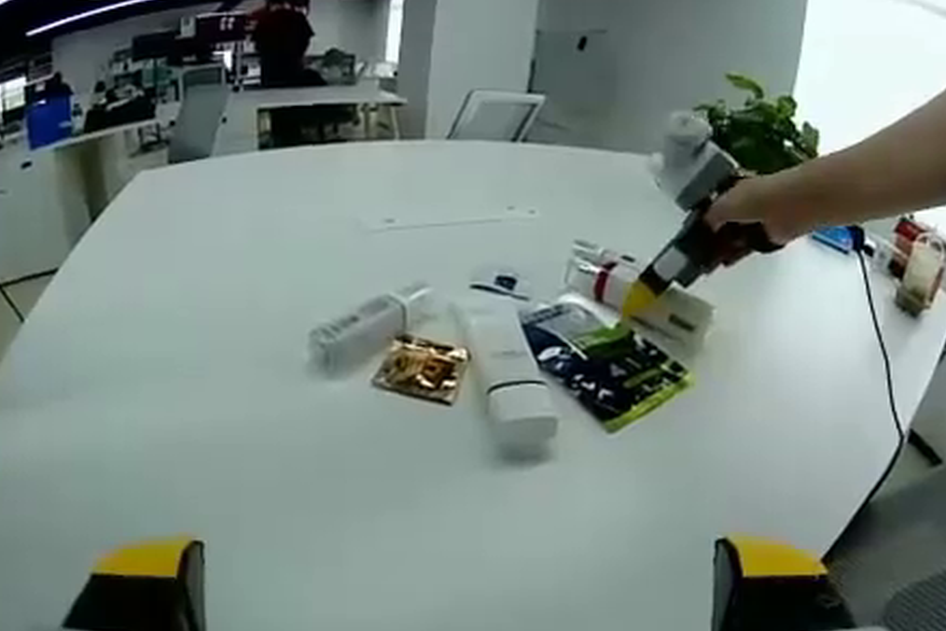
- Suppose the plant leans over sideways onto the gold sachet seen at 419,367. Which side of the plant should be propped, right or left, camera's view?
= left
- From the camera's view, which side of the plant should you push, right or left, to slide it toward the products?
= right
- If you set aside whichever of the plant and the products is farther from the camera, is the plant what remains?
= no
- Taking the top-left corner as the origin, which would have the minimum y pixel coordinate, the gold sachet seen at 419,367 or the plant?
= the plant
